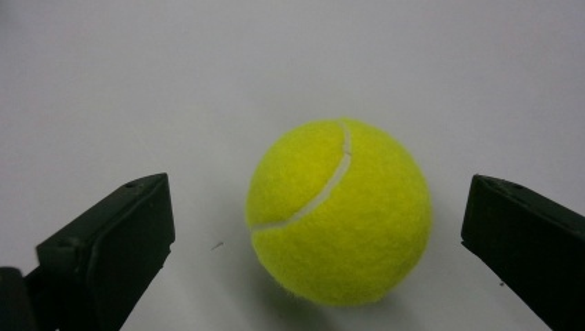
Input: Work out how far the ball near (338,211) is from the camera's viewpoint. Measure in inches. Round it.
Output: 3
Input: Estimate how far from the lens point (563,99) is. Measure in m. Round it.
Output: 0.18
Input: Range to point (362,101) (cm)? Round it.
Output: 18
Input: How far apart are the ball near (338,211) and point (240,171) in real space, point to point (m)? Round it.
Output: 0.09
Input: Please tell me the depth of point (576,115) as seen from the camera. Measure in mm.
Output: 174
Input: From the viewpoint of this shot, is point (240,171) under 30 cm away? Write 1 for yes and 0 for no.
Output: 1
